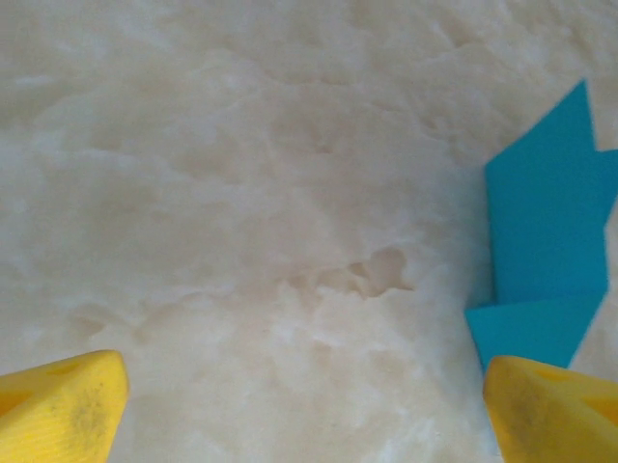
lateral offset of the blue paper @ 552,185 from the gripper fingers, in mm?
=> Approximately 131 mm to the right.
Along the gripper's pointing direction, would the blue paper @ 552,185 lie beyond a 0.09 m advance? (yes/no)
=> yes
